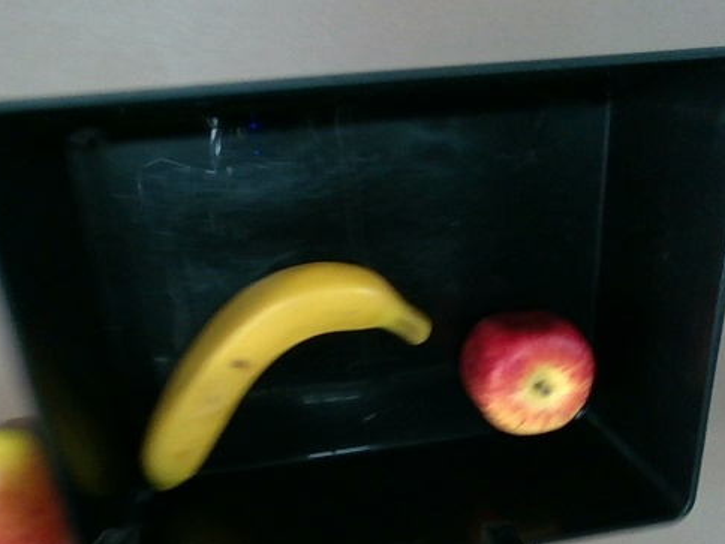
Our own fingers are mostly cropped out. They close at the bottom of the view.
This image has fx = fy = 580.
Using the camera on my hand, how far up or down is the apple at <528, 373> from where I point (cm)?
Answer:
1.9 centimetres up
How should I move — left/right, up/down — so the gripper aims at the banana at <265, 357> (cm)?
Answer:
3.6 centimetres to the left, then 2.8 centimetres up
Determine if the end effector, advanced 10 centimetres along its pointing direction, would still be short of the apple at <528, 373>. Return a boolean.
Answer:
True
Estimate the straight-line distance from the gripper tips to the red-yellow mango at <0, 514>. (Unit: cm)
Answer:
~23.5 centimetres
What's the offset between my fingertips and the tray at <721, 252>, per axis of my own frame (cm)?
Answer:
18.7 centimetres to the right, then 8.4 centimetres up, then 11.9 centimetres forward
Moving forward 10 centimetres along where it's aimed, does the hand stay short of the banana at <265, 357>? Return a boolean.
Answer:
True
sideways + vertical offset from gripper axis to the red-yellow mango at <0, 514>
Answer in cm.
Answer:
17.9 centimetres to the left, then 5.7 centimetres down
